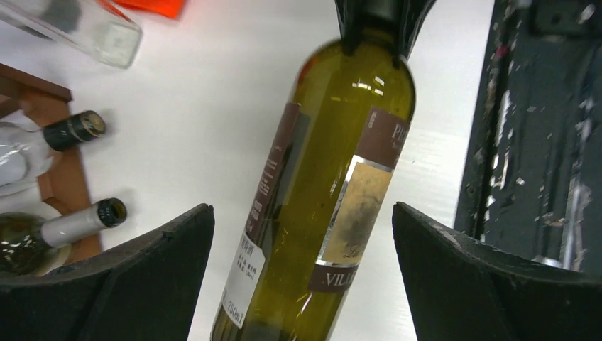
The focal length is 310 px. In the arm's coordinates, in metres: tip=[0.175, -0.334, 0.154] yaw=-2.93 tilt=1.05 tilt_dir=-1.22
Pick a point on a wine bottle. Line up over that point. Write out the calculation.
Wine bottle: at (32, 149)
Spot straight below the gripper: (306, 210)
Error right in the image ≈ -0.297 m
Error up in the image ≈ 0.063 m
Image right, in the arm's axes = (cos(yaw), sin(yaw)) = (cos(-2.93), sin(-2.93)) = (-0.978, -0.210)
Image up, in the arm's axes = (-sin(yaw), cos(yaw)) = (0.210, -0.978)
Move = error right × image right + error up × image up = -0.297 × (-0.978, -0.210) + 0.063 × (0.210, -0.978) = (0.304, 0.001) m
New position = tip + move = (0.175, -0.334) + (0.304, 0.001) = (0.479, -0.333) m
Distance to move = √(0.304² + 0.001²) = 0.304 m
Lined up before the move (within 0.02 m)? 0.304 ≥ 0.02, so no
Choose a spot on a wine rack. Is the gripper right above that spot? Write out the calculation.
Wine rack: at (32, 95)
Spot straight below the gripper: (306, 210)
Error right in the image ≈ -0.316 m
Error up in the image ≈ 0.124 m
Image right, in the arm's axes = (cos(yaw), sin(yaw)) = (cos(-2.93), sin(-2.93)) = (-0.978, -0.210)
Image up, in the arm's axes = (-sin(yaw), cos(yaw)) = (0.210, -0.978)
Move = error right × image right + error up × image up = -0.316 × (-0.978, -0.210) + 0.124 × (0.210, -0.978) = (0.335, -0.055) m
New position = tip + move = (0.175, -0.334) + (0.335, -0.055) = (0.510, -0.389) m
Distance to move = √(0.335² + (-0.055)²) = 0.339 m
Lined up (within 0.02 m)? 0.339 ≥ 0.02, so no
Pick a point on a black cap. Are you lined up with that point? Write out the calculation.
Black cap: at (80, 128)
Spot straight below the gripper: (306, 210)
Error right in the image ≈ -0.245 m
Error up in the image ≈ 0.083 m
Image right, in the arm's axes = (cos(yaw), sin(yaw)) = (cos(-2.93), sin(-2.93)) = (-0.978, -0.210)
Image up, in the arm's axes = (-sin(yaw), cos(yaw)) = (0.210, -0.978)
Move = error right × image right + error up × image up = -0.245 × (-0.978, -0.210) + 0.083 × (0.210, -0.978) = (0.257, -0.030) m
New position = tip + move = (0.175, -0.334) + (0.257, -0.030) = (0.432, -0.364) m
Distance to move = √(0.257² + (-0.030)²) = 0.259 m
Lined up (within 0.02 m)? 0.259 ≥ 0.02, so no
